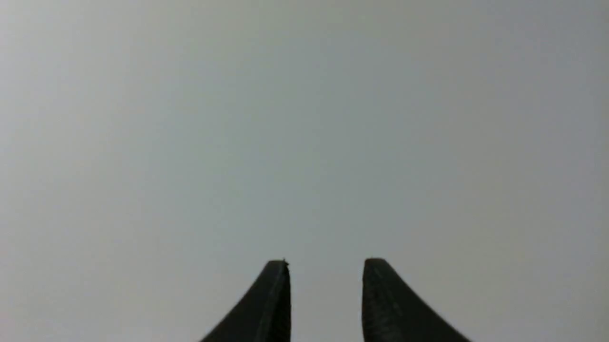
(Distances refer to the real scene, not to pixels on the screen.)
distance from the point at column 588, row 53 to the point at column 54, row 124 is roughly 23.6in
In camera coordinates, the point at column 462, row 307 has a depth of 19.7in.
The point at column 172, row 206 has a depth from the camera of 19.3in.
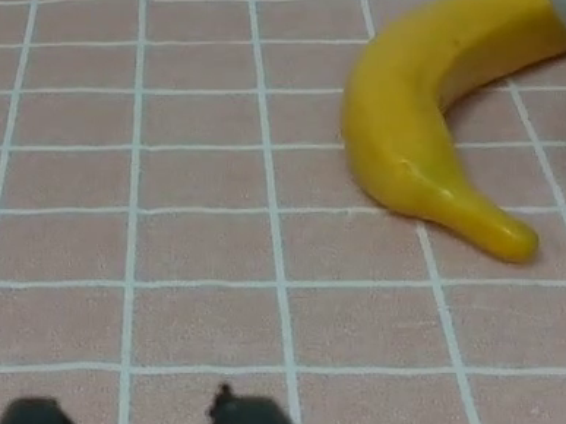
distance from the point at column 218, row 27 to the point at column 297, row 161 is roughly 3.8in
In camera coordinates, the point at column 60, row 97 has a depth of 18.8in.
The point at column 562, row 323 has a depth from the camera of 15.5in.
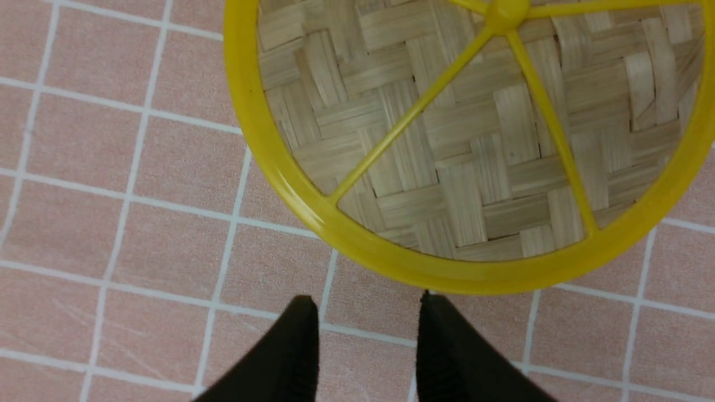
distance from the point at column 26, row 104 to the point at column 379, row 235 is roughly 6.4in
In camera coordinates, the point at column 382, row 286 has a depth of 9.0in.
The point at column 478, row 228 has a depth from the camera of 8.2in.
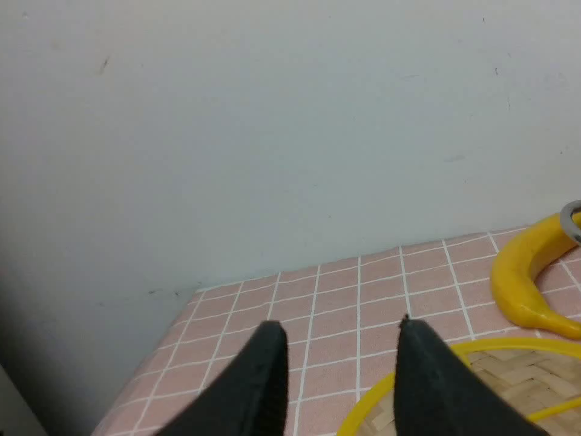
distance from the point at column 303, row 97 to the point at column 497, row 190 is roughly 8.4in
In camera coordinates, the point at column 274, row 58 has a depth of 19.6in.
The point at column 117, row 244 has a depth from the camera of 24.3in.
